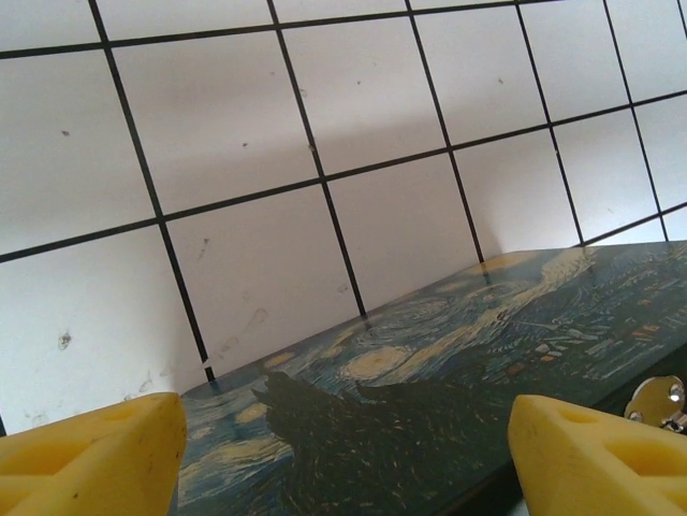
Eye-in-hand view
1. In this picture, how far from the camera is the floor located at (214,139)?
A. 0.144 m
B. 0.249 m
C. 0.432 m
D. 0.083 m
B
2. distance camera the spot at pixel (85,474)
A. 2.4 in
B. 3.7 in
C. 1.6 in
A
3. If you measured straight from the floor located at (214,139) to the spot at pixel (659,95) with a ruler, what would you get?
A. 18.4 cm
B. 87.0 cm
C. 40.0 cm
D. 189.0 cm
C
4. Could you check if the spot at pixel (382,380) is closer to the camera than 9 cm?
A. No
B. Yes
A
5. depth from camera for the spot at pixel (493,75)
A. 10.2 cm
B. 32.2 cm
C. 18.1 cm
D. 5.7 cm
B
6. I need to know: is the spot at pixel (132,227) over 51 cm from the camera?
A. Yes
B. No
B
